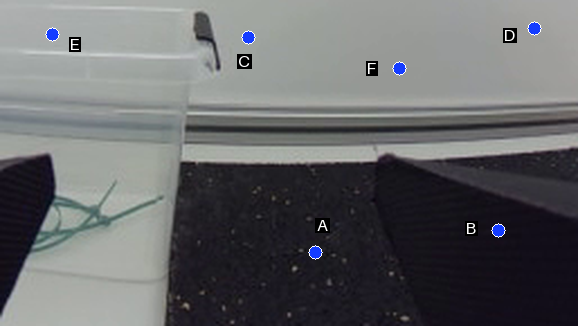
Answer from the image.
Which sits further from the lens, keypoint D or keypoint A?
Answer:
Keypoint D.
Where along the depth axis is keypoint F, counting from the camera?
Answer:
66.7 cm.
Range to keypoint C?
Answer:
61.1 cm.
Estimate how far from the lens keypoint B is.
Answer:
7.3 cm.
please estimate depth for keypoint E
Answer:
41.3 cm.
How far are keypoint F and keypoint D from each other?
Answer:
23.0 cm.
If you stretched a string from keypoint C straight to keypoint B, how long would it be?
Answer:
56.9 cm.
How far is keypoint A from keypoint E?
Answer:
29.6 cm.
